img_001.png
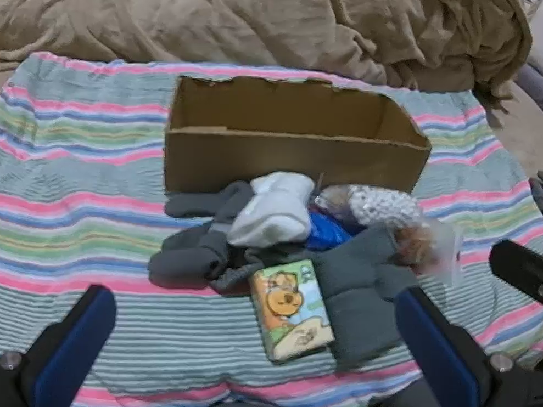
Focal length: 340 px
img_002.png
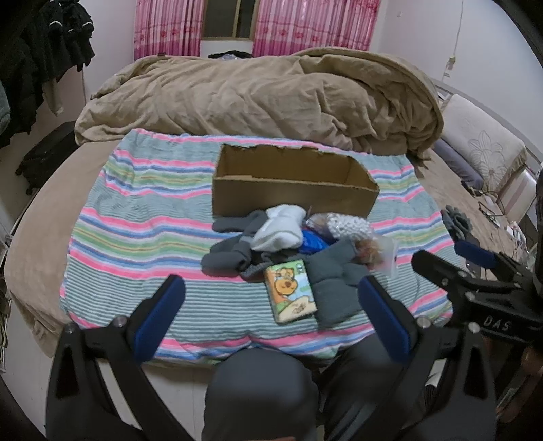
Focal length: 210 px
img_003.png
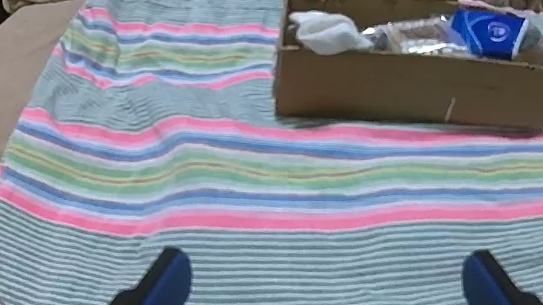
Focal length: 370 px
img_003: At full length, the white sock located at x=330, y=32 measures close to 4.5 centimeters.
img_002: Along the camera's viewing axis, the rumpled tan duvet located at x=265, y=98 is 47.1 centimeters out.
